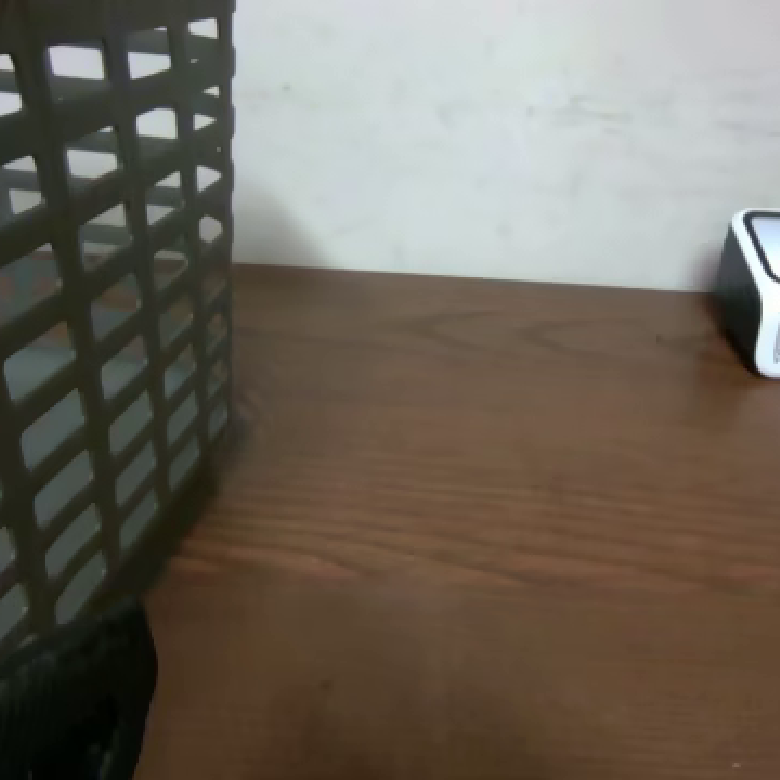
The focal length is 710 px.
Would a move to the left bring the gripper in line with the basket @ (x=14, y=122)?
Yes
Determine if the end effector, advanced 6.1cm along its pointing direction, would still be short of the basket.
Yes
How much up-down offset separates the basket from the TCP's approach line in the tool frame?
Shift 5.7cm up to line up.
